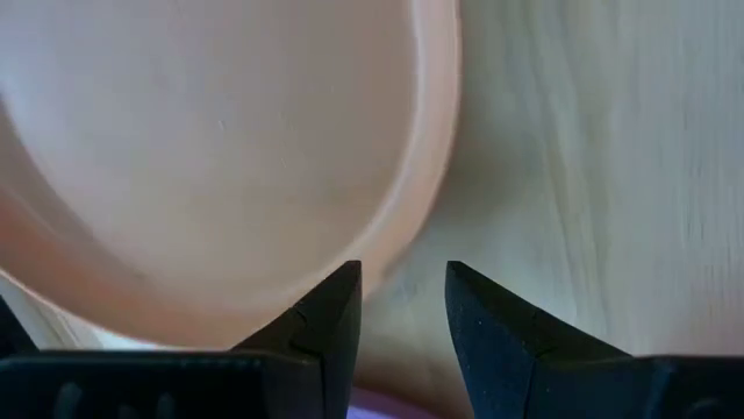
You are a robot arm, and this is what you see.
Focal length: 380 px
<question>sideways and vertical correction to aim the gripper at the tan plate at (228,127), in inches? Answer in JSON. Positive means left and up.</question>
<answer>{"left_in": 2.4, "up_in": 1.5}</answer>
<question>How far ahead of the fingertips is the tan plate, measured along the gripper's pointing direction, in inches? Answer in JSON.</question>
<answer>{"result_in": 1.3}</answer>
